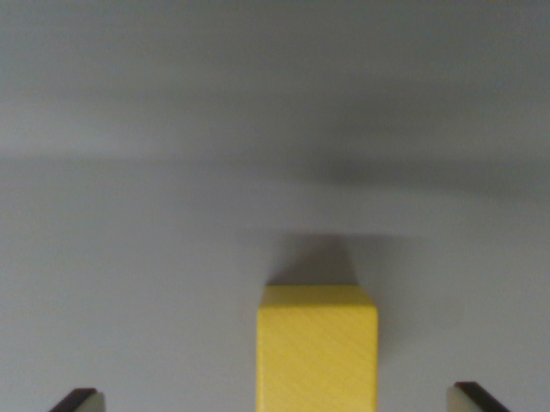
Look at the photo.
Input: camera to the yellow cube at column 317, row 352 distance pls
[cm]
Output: The yellow cube at column 317, row 352 sits about 18.9 centimeters away.
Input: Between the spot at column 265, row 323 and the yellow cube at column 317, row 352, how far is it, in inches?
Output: I get 0.9 inches.
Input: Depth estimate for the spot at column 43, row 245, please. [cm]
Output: It's 23.1 centimeters away.
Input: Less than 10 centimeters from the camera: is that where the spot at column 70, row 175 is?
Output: No
